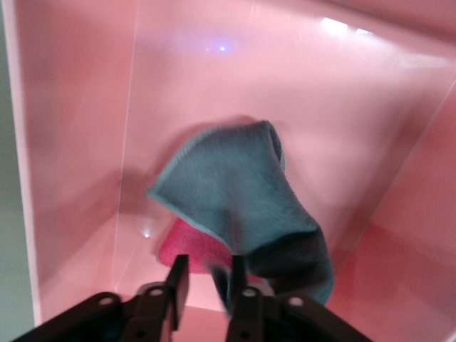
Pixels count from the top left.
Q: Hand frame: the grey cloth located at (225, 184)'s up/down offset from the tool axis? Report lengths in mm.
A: up: 47
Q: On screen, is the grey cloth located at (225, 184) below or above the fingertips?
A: Above.
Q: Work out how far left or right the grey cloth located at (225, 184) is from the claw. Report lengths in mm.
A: right: 8
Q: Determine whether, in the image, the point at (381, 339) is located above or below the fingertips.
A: Below.
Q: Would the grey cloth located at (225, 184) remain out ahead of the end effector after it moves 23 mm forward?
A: Yes.
